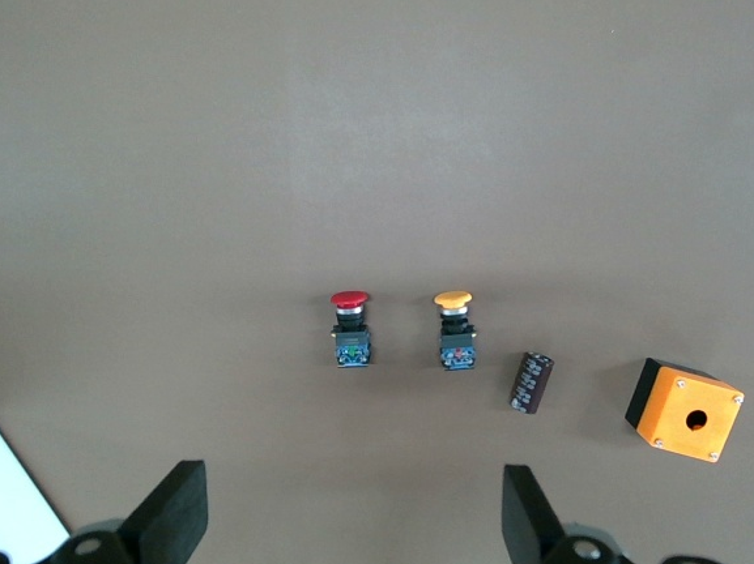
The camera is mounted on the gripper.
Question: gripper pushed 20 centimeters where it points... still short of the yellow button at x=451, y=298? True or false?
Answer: true

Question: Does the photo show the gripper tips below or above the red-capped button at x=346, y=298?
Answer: below

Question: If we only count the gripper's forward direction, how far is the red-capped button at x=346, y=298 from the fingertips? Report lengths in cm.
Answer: 37.1

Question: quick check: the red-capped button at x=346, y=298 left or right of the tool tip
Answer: left

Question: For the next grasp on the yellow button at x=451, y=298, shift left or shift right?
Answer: right

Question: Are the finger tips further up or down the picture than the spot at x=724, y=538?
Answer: up

